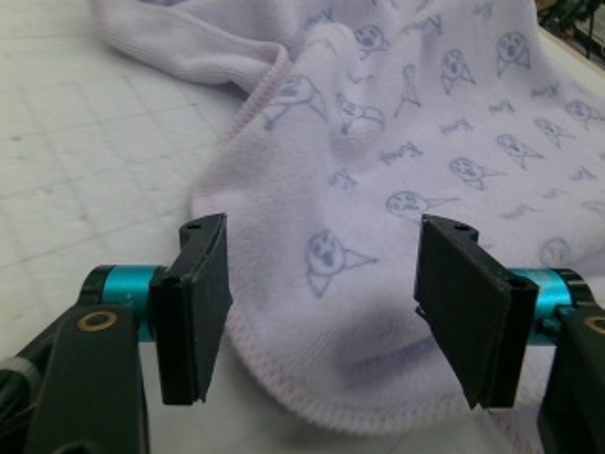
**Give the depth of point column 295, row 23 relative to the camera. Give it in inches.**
7.5

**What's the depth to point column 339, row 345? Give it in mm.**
98

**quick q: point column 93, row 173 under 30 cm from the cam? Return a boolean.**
True

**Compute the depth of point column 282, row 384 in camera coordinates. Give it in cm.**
9.2

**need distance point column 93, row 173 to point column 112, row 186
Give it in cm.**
0.8

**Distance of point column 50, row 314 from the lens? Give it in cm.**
10.2

